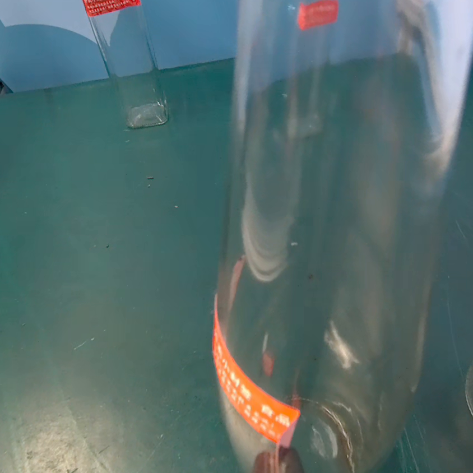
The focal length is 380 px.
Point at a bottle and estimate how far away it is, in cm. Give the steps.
Position in the image: (120, 56)
Edge pixels: (97, 41), (145, 26)
Size in pixels = √((145 - 97)² + (41 - 26)²) = 50 px
Physical size ≈ 5.6 cm
Depth = focal length · physical size / size in pixels = 380 · 5.6 / 50 = 42.6 cm
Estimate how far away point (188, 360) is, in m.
0.296
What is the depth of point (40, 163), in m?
0.453
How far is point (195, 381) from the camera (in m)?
0.285
